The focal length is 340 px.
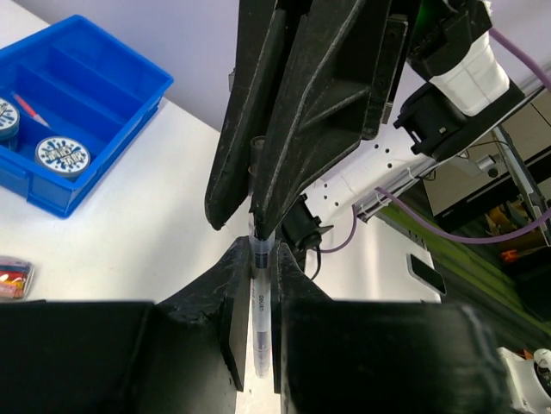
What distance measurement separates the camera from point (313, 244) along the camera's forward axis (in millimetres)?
598

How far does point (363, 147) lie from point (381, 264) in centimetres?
45.5

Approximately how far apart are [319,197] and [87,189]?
14.16 inches

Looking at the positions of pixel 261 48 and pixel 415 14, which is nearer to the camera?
pixel 261 48

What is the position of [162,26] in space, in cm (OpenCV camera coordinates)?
(-23.3, -37.8, 69.0)

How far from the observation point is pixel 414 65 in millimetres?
245

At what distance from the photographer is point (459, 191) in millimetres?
3206

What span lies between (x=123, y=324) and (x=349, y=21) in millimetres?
103

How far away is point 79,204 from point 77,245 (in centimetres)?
6.9

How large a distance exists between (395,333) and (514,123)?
3.557 m

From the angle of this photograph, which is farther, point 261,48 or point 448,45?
point 448,45

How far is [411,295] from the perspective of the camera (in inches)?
34.42

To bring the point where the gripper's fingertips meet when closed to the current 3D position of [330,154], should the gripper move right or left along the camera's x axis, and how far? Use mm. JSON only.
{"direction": "right", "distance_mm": 28}

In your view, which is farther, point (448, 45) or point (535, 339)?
point (535, 339)

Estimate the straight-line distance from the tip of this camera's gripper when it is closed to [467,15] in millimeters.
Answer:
203

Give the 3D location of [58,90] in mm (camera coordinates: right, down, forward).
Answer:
(-344, -189, 531)

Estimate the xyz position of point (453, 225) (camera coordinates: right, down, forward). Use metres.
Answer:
(1.761, 0.153, 3.330)

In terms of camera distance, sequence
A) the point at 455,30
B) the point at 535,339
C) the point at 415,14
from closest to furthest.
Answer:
the point at 415,14 → the point at 455,30 → the point at 535,339

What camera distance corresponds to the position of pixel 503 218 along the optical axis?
4.030 meters

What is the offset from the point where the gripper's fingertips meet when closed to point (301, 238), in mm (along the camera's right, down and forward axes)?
(51, 32, 433)

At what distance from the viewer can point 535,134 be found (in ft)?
8.818

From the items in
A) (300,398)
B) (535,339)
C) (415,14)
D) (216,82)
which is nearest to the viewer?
(300,398)

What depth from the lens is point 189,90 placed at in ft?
2.563

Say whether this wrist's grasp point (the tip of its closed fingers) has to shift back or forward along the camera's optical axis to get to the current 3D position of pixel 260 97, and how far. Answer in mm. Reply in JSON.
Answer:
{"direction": "back", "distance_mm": 43}

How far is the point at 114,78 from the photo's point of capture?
669 mm

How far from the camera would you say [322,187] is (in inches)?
21.86

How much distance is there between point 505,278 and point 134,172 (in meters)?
4.076
